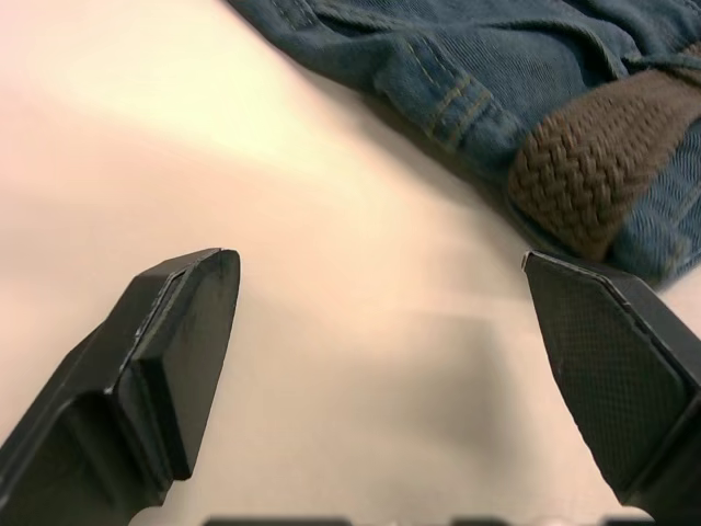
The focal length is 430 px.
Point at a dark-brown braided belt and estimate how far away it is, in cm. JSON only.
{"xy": [592, 152], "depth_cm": 11.5}
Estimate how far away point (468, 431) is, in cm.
10.0
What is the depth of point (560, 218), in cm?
11.8
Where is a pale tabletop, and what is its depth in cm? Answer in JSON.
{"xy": [328, 296], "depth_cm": 11.2}
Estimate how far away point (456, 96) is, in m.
0.13
